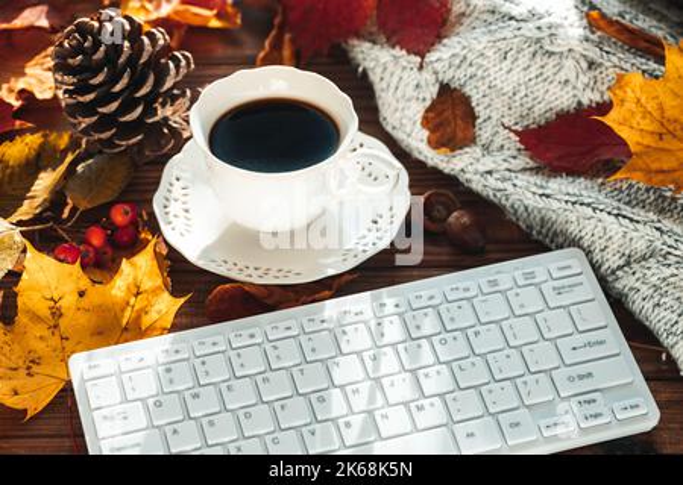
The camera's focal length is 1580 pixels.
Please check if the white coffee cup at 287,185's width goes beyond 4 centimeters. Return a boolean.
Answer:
True
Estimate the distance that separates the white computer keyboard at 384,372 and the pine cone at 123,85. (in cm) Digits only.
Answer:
21.3
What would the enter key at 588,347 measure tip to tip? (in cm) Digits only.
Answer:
2.8
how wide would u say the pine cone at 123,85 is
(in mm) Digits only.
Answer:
90
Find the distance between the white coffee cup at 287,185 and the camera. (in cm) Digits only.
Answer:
81.7
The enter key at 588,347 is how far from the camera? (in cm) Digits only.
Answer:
81.1
